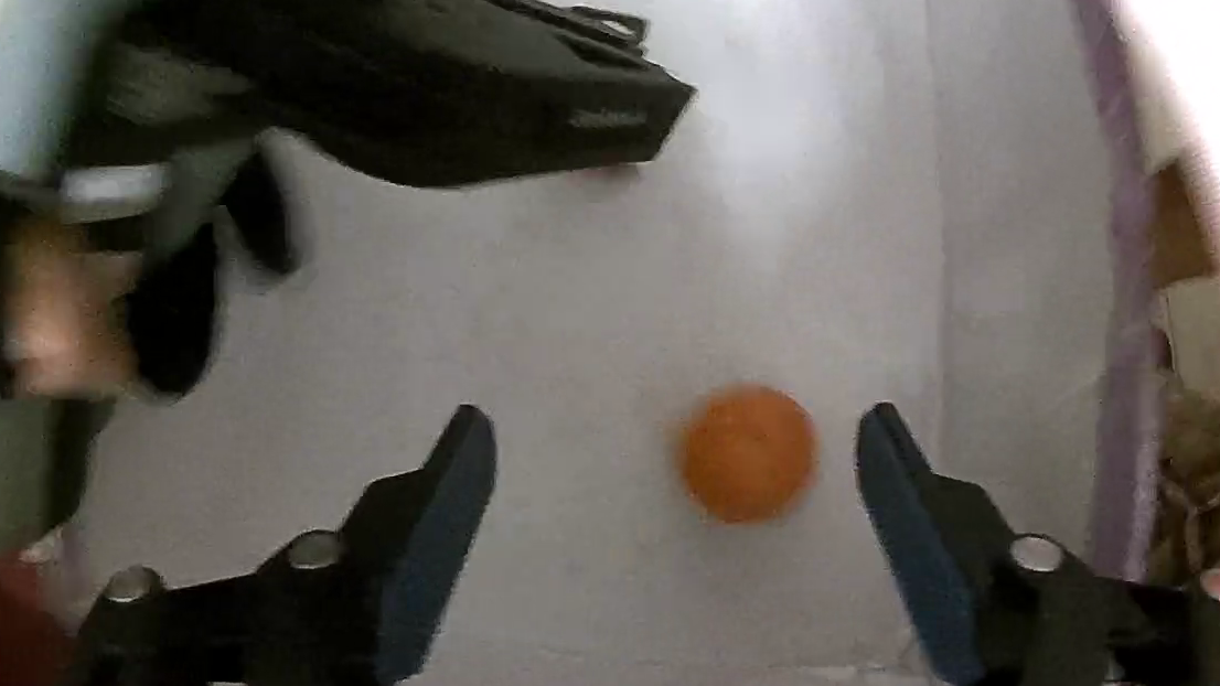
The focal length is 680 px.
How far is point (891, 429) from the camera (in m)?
0.100
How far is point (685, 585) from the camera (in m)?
0.211
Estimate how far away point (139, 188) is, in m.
0.083
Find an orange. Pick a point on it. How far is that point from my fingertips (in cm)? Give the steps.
Where the fingertips would meet: at (680, 438), depth ~ 12.9 cm
Orange: at (748, 453), depth ~ 21.7 cm
Ahead = object depth - fingertip depth = 21.7 - 12.9 = 8.8 cm
Right of the fingertips ~ 2.3 cm
Down from the fingertips ~ 3.0 cm
Total distance = sqrt(ahead**2 + right**2 + down**2) = sqrt(8.8**2 + 2.3**2 + 3.0**2) = 9.6 cm
